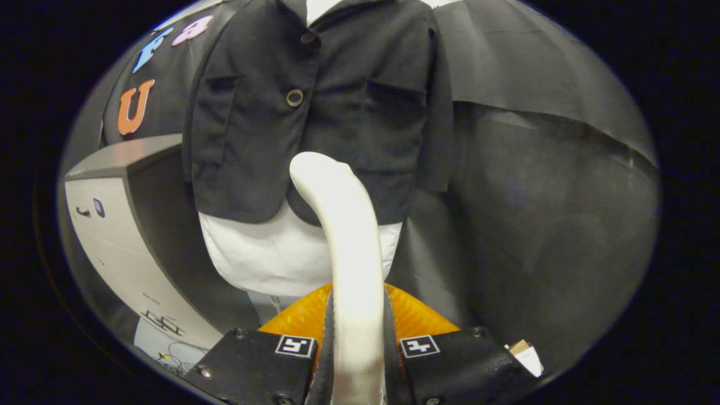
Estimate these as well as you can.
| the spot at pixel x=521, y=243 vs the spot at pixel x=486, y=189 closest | the spot at pixel x=521, y=243 |
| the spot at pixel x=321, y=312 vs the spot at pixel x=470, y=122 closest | the spot at pixel x=321, y=312 |
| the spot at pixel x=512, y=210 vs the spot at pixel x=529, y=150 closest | the spot at pixel x=529, y=150 |
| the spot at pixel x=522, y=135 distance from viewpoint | 28.6 cm |
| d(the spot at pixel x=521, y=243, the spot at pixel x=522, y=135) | 26.4 cm |
